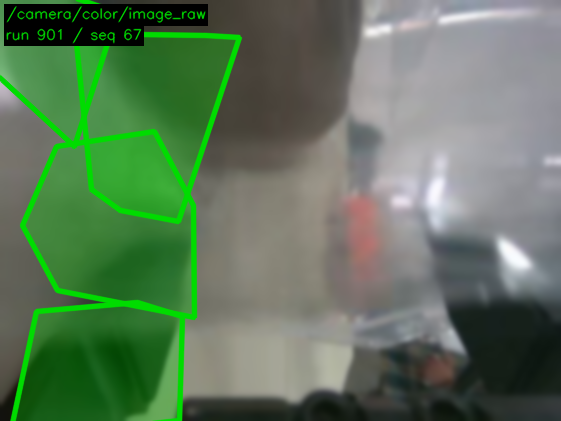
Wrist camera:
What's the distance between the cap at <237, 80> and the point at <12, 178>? Best guess: 68 mm.
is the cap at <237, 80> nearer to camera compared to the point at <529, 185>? yes
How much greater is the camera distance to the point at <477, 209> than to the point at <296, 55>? The point at <477, 209> is farther by 52 mm.
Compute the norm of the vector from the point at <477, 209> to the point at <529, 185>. I get 30 mm.
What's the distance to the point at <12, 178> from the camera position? Approximately 95 mm.
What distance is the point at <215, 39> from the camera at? That's 82 mm.
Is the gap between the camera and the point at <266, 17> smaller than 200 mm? yes
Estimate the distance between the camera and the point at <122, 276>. Depth: 83 mm.
